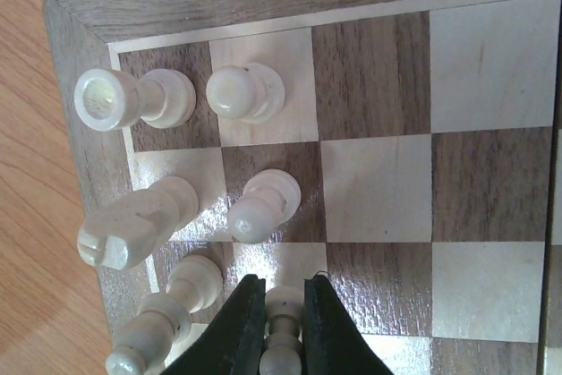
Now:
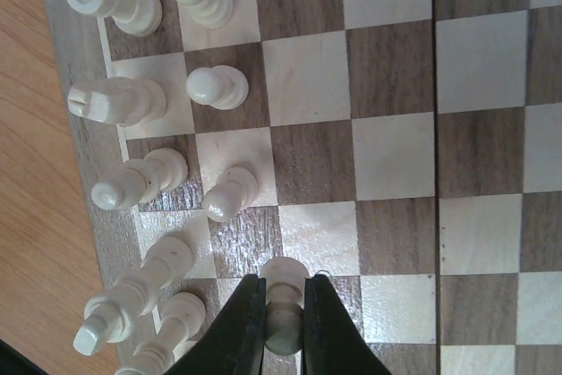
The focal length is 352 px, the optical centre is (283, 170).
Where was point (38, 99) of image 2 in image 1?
[55, 171]
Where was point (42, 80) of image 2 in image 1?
[58, 150]
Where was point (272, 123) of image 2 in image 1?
[329, 239]
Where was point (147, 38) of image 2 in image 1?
[176, 128]
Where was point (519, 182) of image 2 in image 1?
out of view
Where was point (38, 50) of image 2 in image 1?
[55, 117]
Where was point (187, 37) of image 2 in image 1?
[226, 130]
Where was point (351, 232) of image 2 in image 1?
[422, 371]
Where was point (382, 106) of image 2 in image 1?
[475, 229]
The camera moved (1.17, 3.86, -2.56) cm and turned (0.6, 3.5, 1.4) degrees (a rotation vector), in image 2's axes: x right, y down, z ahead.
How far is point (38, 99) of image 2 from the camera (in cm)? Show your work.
Match in image 1: (55, 171)
Lens distortion: small
Without the rotation = (55, 171) rotated by (-0.6, -3.5, -1.4) degrees = (23, 181)
Parallax in y = 181 - 99 = 82 px
Pixels from centre = 181 - 170 = 11 px
Depth = (focal length * move down - pixels from centre * move ahead) / parallax = (352 * 3.86 - 11 * (-2.56)) / 82 = (1358.72 - (-28.16)) / 82 = 1386.88 / 82 = 16.9 cm
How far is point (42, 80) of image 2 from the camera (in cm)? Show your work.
Match in image 1: (58, 150)
Lens distortion: small
Without the rotation = (58, 150) rotated by (-0.6, -3.5, -1.4) degrees = (26, 159)
Parallax in y = 159 - 80 = 79 px
Pixels from centre = 159 - 170 = -11 px
Depth = (focal length * move down - pixels from centre * move ahead) / parallax = (352 * 3.86 - (-11) * (-2.56)) / 79 = (1358.72 - 28.16) / 79 = 1330.56 / 79 = 16.8 cm
